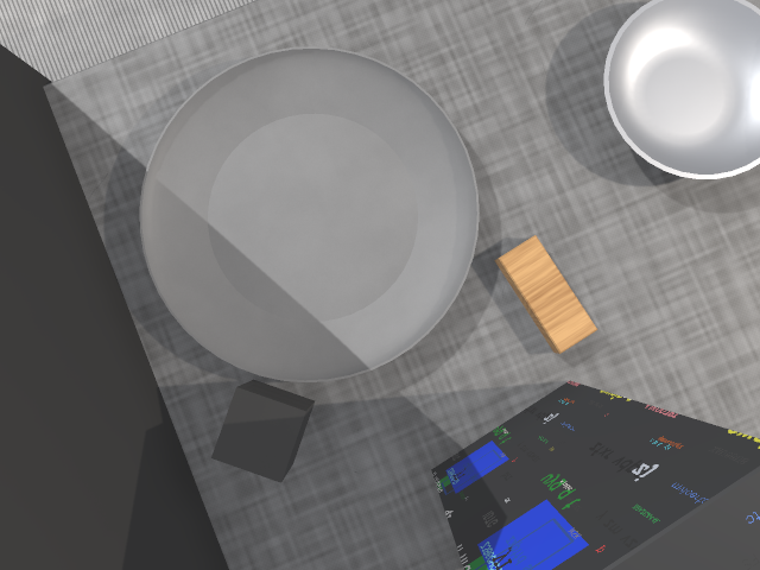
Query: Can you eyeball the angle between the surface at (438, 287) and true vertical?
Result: ~63 degrees.
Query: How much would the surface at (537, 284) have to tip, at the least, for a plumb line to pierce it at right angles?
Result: ~0 degrees.
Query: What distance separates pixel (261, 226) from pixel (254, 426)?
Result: ~12.4 cm.
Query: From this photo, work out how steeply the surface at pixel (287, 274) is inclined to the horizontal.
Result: ~0 degrees.
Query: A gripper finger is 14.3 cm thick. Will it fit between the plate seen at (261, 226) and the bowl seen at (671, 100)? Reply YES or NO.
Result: NO.
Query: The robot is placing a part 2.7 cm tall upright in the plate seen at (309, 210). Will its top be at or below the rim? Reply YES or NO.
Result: NO.
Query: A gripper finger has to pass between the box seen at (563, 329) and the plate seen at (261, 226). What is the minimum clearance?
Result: ~1.7 cm.
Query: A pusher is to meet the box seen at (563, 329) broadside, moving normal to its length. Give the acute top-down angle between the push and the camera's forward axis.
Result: ~58 degrees.
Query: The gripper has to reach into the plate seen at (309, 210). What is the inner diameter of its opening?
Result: ~20.2 cm.
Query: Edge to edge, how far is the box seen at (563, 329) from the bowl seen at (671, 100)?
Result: ~7.6 cm.
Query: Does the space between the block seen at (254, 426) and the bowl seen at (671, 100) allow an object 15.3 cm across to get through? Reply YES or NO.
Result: YES.
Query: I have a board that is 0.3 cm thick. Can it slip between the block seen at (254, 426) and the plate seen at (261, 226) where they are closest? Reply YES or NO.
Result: YES.
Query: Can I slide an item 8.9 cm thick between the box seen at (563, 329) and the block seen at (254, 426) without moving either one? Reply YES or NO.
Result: YES.
